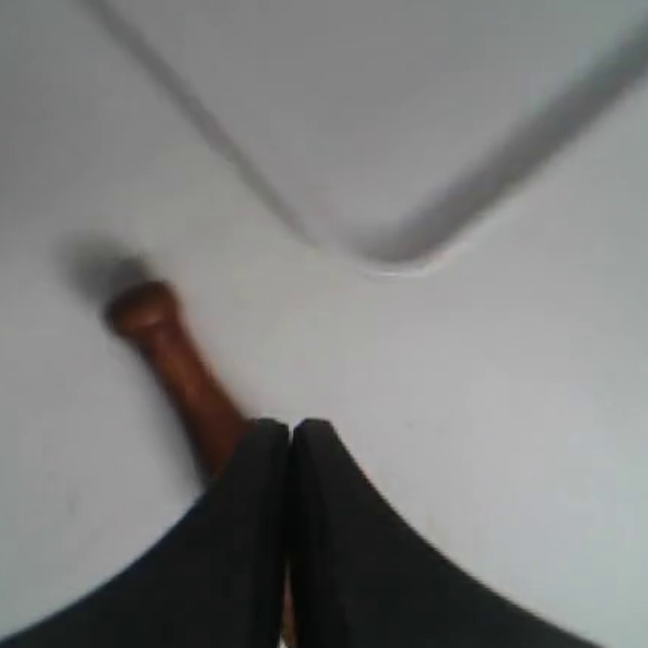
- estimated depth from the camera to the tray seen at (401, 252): 0.25 m
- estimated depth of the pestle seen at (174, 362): 0.24 m
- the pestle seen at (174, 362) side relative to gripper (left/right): Left
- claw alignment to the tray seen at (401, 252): Right 0.04 m / up 0.00 m
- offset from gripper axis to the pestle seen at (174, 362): Left 0.03 m / down 0.03 m
